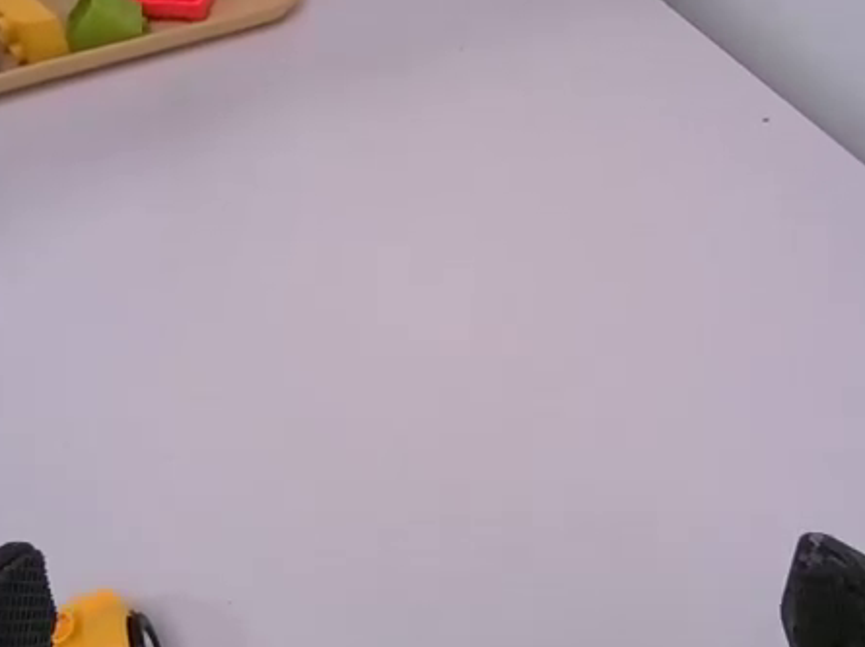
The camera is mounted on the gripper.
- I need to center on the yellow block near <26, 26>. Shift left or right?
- Left
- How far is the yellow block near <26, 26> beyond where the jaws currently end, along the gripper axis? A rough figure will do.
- 14 in
